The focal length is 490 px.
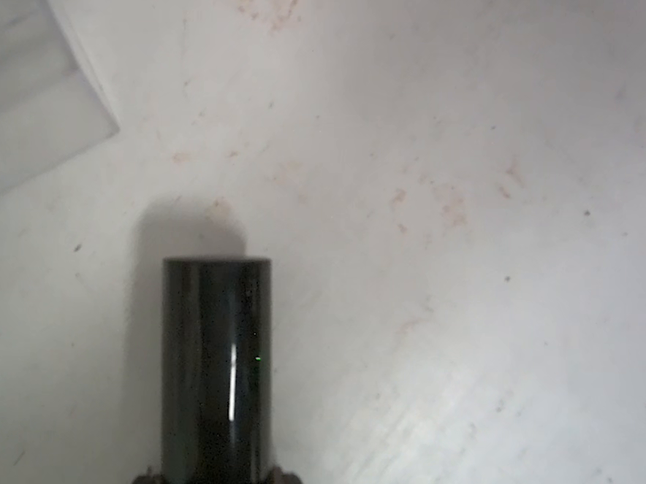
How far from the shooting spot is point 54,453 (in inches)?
3.60

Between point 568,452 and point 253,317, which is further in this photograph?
point 568,452

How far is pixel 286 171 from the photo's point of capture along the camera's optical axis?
101mm

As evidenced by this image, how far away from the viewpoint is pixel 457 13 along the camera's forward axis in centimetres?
10.9

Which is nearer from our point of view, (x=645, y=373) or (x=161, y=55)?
(x=161, y=55)

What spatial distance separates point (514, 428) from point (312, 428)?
4.2 centimetres

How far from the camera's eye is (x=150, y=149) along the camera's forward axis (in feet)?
0.309

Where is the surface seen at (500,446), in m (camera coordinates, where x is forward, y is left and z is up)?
(0.113, -0.035, -0.039)

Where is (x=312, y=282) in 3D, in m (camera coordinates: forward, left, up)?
(0.103, 0.003, -0.008)

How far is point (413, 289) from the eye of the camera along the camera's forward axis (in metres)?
0.108

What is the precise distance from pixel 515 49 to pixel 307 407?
0.082m

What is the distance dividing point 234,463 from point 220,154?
0.177 ft

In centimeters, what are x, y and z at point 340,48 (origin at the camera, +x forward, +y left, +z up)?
(10.3, -0.3, 3.8)

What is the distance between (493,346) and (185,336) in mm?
65

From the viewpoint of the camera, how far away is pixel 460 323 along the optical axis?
110mm

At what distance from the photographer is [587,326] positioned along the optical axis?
11.7 centimetres

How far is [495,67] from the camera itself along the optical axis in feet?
0.365

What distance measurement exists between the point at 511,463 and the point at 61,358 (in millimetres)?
94

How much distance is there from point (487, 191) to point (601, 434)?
2.07 inches

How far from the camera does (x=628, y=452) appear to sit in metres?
0.119
